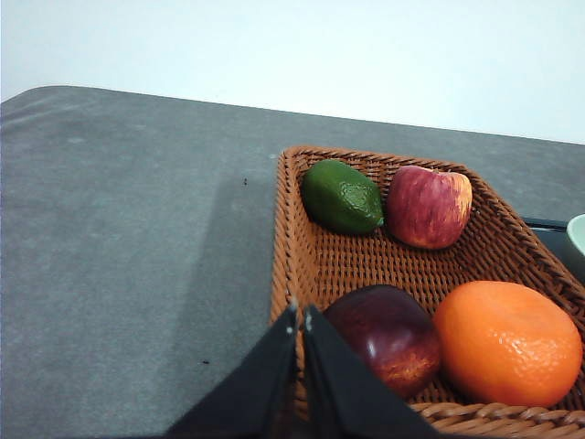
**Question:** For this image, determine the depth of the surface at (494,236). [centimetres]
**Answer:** 34.5 cm

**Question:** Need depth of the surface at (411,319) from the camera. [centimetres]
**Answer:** 21.4 cm

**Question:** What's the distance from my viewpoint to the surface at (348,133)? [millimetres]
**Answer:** 660 mm

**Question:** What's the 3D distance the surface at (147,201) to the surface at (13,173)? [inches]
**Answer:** 5.6 in

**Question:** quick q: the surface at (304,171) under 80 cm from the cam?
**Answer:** Yes

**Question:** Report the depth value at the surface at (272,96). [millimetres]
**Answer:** 699 mm

